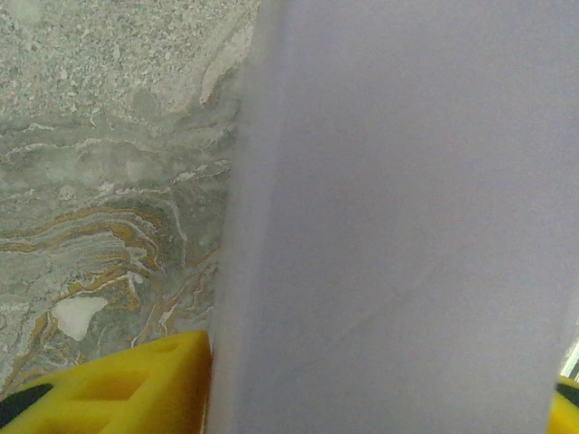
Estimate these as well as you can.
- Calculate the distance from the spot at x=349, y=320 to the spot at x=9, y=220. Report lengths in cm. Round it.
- I'd say 16 cm.
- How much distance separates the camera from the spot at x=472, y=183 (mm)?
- Somewhere near 48 mm.
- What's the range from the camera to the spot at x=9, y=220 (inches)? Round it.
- The camera is 6 in from the spot at x=9, y=220.
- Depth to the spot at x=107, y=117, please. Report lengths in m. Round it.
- 0.15 m, roughly.
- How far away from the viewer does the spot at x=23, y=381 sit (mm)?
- About 152 mm.
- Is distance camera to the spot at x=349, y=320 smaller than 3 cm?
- No
